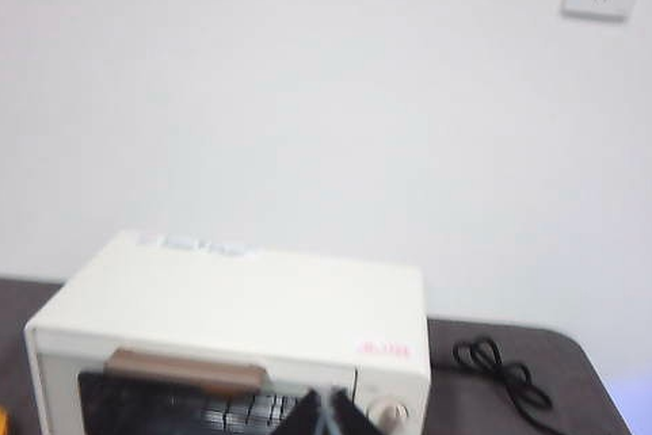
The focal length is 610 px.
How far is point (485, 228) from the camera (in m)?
0.936
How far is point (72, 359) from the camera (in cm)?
54.7
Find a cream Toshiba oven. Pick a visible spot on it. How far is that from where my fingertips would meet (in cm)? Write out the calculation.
Where the fingertips would meet: pixel (335, 432), depth ≈ 12.3 cm
Cream Toshiba oven: pixel (179, 347), depth ≈ 52.9 cm
Ahead = object depth − fingertip depth = 52.9 − 12.3 = 40.6 cm
Right of the fingertips ≈ -13.2 cm
Down from the fingertips ≈ 2.4 cm
Straight-line distance = √(ahead² + right² + down²) = √(40.6² + (-13.2)² + 2.4²) = 42.8 cm
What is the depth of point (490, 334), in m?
0.983
